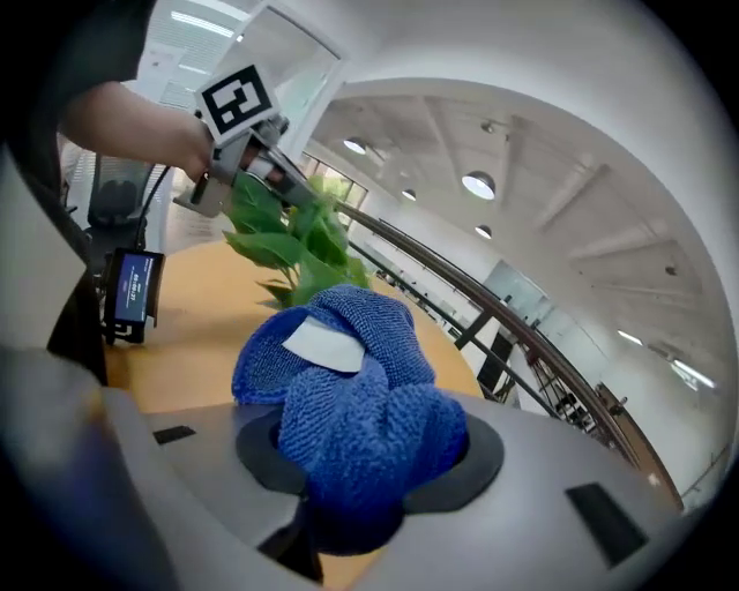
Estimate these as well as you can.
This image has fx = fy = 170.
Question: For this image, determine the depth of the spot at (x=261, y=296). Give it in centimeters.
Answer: ~36.1 centimeters

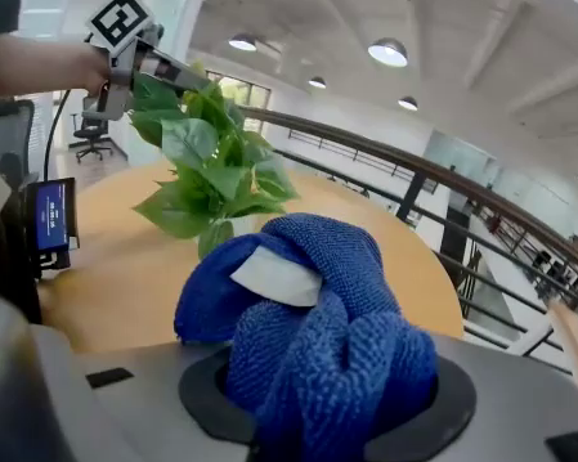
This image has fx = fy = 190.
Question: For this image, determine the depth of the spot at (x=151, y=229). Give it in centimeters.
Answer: ~34.7 centimeters

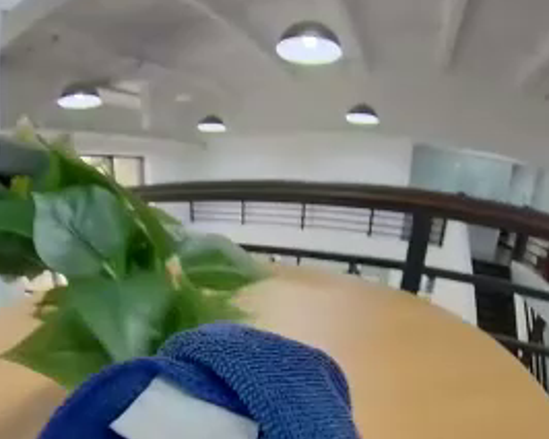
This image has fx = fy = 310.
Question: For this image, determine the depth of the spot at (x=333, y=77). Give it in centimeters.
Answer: ~630.4 centimeters

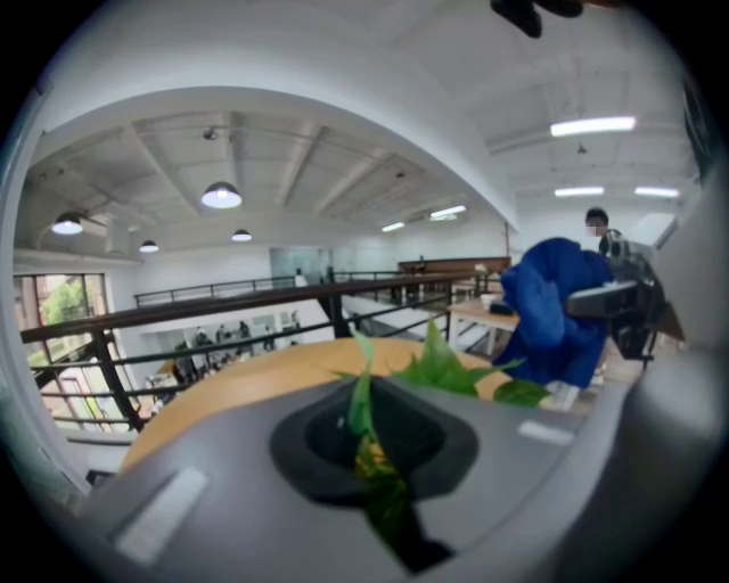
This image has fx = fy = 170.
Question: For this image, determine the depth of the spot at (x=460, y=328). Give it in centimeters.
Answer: ~211.9 centimeters

